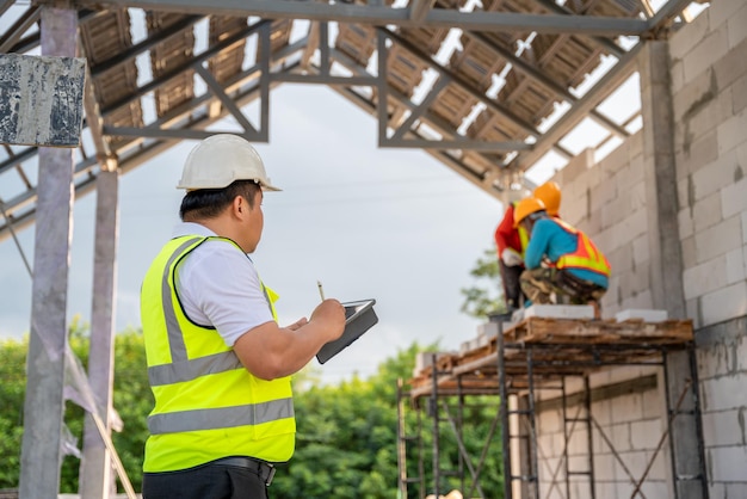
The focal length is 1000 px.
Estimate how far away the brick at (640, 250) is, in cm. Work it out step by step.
Opposite edges: (640, 234), (640, 265)
Physical size ≈ 30.6 cm
Apparent size = 265 - 234 = 31 px
Distance = focal length * physical size / apparent size = 1000 * 30.6 / 31 = 987.1 cm
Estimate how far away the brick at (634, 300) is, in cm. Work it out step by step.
Opposite edges: (618, 302), (655, 302)
Physical size ≈ 35.7 cm
Apparent size = 655 - 618 = 37 px
Distance = focal length * physical size / apparent size = 1000 * 35.7 / 37 = 964.9 cm
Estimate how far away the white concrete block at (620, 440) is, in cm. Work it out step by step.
Opposite edges: (622, 420), (622, 455)
Physical size ≈ 34.0 cm
Apparent size = 455 - 420 = 35 px
Distance = focal length * physical size / apparent size = 1000 * 34.0 / 35 = 971.4 cm
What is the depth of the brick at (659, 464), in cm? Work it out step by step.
Opposite edges: (666, 444), (666, 484)
Physical size ≈ 36.0 cm
Apparent size = 484 - 444 = 40 px
Distance = focal length * physical size / apparent size = 1000 * 36.0 / 40 = 900.0 cm
